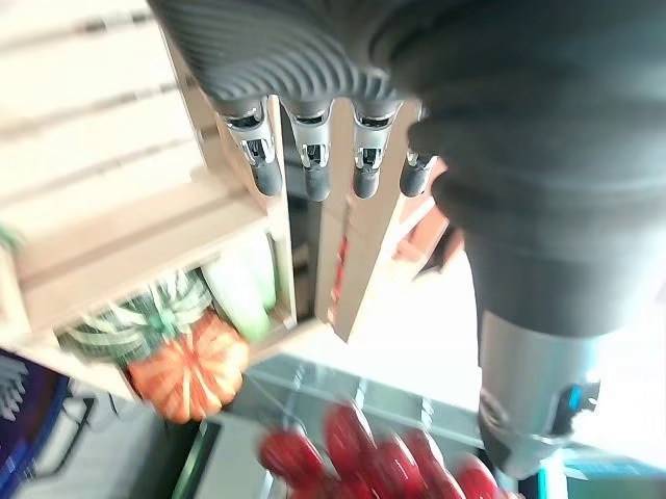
What depth would a depth sensor at the camera report for pixel <408, 155> (centimeters)?
12.5 centimetres

Tell me which of pixel <308, 102> and pixel <155, 325> sits nearer to the lens.
Pixel <308, 102>

What distance separates pixel <238, 84> from the camera (centimeters)?
8.2 centimetres

